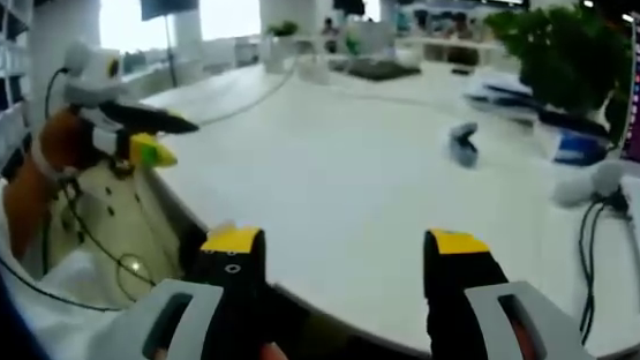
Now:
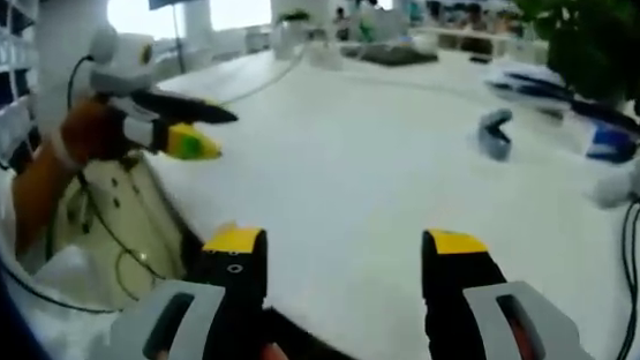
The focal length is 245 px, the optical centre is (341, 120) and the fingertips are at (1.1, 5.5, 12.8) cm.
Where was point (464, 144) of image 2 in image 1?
[437, 154]
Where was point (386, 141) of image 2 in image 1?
[368, 151]
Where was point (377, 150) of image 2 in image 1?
[360, 159]
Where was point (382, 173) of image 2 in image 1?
[365, 180]
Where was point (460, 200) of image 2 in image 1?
[430, 201]
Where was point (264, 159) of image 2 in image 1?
[261, 167]
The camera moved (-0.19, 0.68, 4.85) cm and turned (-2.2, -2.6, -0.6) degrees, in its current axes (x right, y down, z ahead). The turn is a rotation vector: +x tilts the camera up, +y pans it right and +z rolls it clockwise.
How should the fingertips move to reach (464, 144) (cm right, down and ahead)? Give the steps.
Match in image 1: (437, 154)
Lens distortion: too large to triangulate
Depth ≈ 28.9 cm
Right of the camera ≈ 16.0 cm
Down from the camera ≈ 3.1 cm
From the fingertips = (right, down, depth) − fingertips = (16.0, 3.1, 28.9) − (1.1, 5.5, 12.8) = (14.9, -2.4, 16.1) cm
Between the fingers? no
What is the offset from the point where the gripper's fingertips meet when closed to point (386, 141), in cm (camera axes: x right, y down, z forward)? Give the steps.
Match in image 1: (368, 151)
Lens distortion: small
With the camera's turn undone = (368, 151) rotated by (2.2, 2.6, 0.6) degrees = (379, 142)
Shift in x = 379 − 386 = -7 px, too small to triangulate
Depth ≈ 31.0 cm
Right of the camera ≈ 5.9 cm
Down from the camera ≈ 2.7 cm
From the fingertips = (right, down, depth) − fingertips = (5.9, 2.7, 31.0) − (1.1, 5.5, 12.8) = (4.8, -2.8, 18.2) cm
Between the fingers? no
